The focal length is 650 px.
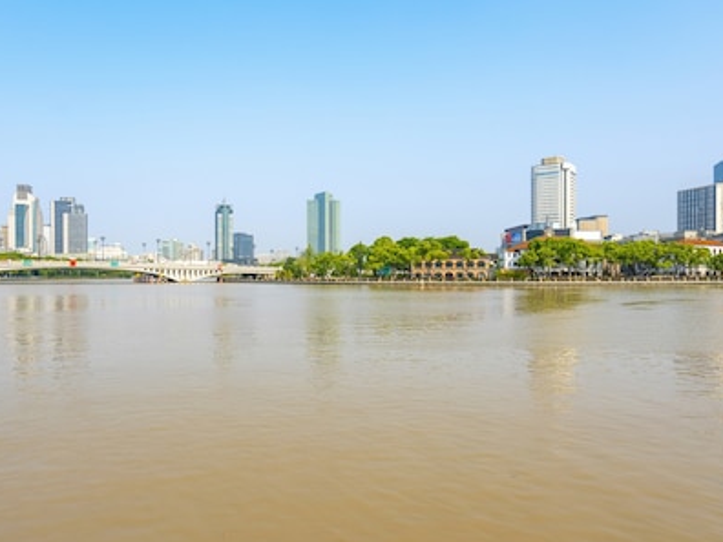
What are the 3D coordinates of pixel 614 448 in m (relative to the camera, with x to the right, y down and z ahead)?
(4.25, 3.00, 11.22)

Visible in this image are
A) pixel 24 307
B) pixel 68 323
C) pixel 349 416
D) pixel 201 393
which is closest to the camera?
pixel 349 416

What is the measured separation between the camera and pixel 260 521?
25.6 feet

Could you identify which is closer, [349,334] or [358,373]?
[358,373]

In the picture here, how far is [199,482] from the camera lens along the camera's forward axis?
917cm

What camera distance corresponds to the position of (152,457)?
34.1ft

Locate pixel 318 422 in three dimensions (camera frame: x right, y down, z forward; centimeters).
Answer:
(-87, 303, 1295)

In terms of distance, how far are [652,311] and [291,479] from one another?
48.4 meters

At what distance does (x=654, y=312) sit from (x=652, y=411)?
38.2 m

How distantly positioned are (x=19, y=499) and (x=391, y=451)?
18.3 ft

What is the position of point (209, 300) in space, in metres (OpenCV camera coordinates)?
(-18.42, 3.58, 77.36)

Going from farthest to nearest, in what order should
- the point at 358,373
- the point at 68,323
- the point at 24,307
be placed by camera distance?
1. the point at 24,307
2. the point at 68,323
3. the point at 358,373

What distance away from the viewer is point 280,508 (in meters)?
8.23

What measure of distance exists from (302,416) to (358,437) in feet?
6.68

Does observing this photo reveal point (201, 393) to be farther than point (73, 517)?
Yes

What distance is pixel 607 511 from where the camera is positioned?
8238 millimetres

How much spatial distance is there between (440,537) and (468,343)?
69.1 ft

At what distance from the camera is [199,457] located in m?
10.4

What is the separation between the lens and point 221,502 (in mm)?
8387

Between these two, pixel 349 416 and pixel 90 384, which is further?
pixel 90 384

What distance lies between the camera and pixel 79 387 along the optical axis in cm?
1663

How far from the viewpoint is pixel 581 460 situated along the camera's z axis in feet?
34.2

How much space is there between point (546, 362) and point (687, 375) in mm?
4197
